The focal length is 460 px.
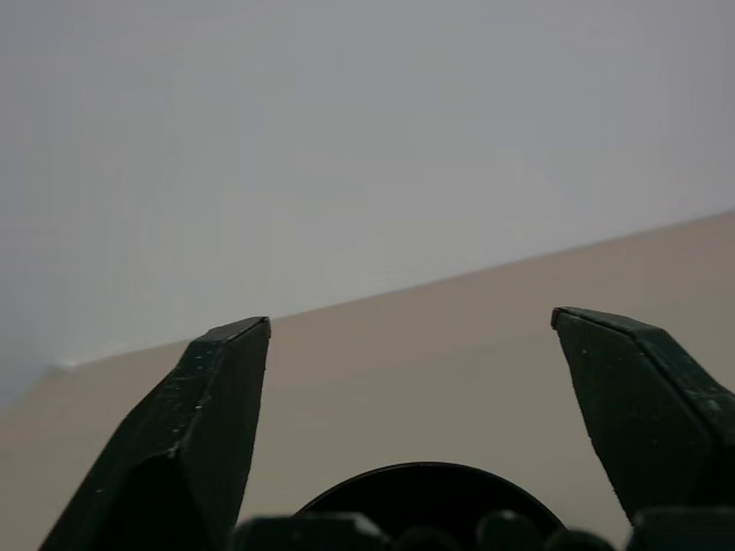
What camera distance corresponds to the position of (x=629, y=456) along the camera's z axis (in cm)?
7.5

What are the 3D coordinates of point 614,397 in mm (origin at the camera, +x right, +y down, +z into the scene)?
(43, 21, 79)

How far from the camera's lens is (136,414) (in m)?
0.062

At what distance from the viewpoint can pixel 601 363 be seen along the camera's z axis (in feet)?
0.276

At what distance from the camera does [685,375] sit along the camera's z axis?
66 mm

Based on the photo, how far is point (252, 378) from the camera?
3.49 inches

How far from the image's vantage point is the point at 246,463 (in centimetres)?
8.1

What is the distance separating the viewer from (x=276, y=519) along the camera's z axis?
0.050 m

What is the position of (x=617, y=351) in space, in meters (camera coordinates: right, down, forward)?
(0.043, 0.013, 0.079)

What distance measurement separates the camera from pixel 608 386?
3.20 inches

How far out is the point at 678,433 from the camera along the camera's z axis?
0.208 feet
